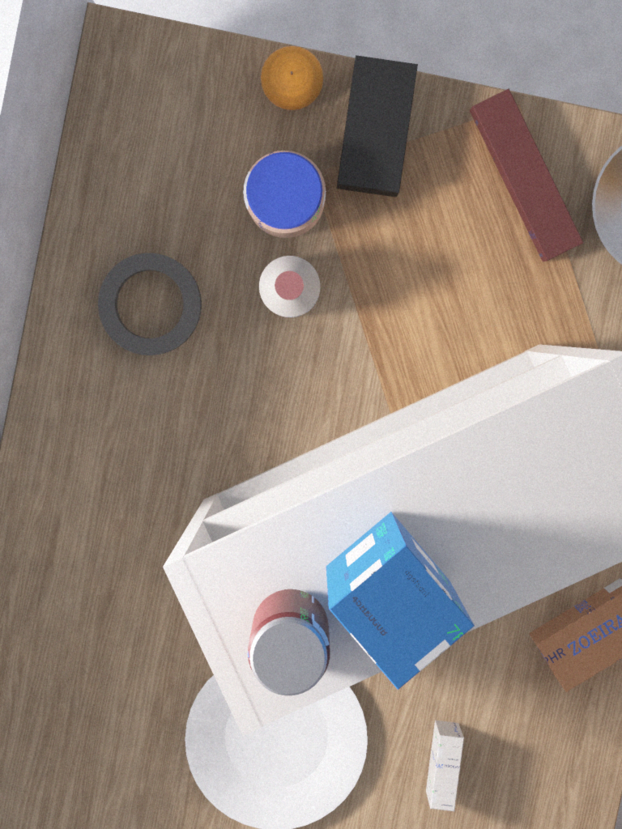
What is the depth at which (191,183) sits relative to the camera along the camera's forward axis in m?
1.837

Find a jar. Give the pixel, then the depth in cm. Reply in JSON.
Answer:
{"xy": [289, 642], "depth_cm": 120.7}

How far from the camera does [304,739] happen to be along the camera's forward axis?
186.8 cm

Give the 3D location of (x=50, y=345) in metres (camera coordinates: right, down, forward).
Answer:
(-0.292, -0.078, 1.847)

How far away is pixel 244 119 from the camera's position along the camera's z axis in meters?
1.834

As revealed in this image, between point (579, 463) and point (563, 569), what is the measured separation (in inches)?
3.44

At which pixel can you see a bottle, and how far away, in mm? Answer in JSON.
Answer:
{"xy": [289, 286], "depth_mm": 1698}

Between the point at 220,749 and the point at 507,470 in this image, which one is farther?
the point at 220,749

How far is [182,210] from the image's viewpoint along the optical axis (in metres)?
1.839

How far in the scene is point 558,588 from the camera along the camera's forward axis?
133.9 centimetres

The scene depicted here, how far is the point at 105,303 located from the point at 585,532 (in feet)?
2.286

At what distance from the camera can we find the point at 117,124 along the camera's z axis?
6.016ft

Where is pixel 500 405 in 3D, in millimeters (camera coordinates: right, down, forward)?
(182, -9, 1581)

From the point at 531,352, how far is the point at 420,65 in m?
0.876

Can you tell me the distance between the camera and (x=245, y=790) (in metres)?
1.866

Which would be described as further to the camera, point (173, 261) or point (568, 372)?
point (173, 261)

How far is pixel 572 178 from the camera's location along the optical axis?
6.029ft

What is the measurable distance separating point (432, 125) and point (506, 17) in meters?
0.770
